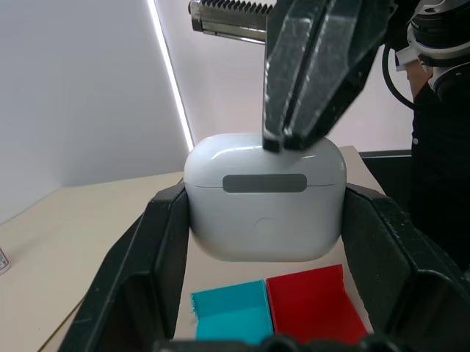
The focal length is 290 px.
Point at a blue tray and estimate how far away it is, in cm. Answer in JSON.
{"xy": [230, 312], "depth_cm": 27.5}
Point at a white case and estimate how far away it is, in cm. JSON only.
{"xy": [263, 205], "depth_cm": 8.9}
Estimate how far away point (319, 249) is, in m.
0.093
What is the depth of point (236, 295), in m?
0.272
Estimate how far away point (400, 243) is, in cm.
6.3
